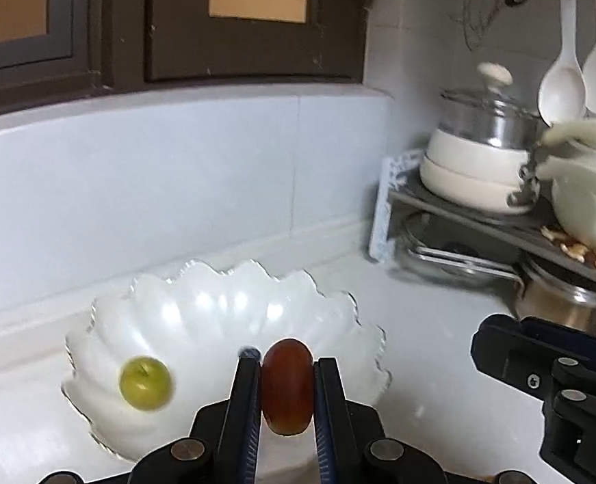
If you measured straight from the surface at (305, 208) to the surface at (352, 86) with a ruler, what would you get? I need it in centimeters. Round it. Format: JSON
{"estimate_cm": 21}
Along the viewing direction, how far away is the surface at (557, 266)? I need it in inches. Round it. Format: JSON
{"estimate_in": 18}
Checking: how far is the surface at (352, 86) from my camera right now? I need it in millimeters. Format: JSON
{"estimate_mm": 618}
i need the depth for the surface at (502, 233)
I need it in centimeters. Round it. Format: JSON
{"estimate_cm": 47}
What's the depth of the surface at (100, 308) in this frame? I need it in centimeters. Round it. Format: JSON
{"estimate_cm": 37}
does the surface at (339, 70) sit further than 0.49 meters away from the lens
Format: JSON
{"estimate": true}
